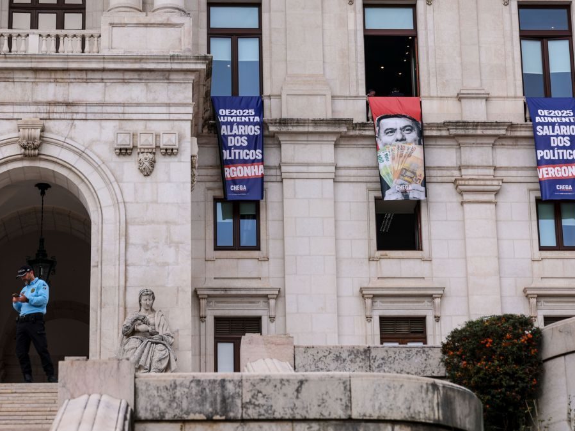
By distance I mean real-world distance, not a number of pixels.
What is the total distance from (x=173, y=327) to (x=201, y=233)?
6.82m

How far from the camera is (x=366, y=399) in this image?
19.1 metres

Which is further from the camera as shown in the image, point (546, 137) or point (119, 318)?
point (546, 137)

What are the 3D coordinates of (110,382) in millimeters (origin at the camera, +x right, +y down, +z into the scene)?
(-2548, 2405, 18873)

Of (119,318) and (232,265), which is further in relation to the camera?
(232,265)

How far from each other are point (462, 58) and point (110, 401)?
21.1 metres

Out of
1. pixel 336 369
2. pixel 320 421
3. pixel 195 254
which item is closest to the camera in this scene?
pixel 320 421

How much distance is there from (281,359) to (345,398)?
7465 millimetres

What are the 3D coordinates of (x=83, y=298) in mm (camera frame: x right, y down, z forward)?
(-6212, 2522, 39956)

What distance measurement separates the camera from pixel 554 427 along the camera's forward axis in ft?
81.6

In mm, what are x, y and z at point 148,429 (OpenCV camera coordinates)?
(-2005, 3077, 18876)

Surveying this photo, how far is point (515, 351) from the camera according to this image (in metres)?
25.6

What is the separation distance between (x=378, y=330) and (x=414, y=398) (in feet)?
49.7

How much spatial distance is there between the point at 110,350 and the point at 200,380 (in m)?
9.75

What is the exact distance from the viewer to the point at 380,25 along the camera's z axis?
3755cm

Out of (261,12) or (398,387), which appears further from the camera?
(261,12)

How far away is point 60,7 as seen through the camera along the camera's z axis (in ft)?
119

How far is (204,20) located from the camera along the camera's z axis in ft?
121

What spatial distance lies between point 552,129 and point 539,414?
40.7ft

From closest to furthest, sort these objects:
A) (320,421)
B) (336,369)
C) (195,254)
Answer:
(320,421) → (336,369) → (195,254)

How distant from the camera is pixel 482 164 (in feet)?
118

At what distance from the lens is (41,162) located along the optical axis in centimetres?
3008

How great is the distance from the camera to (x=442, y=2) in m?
37.5
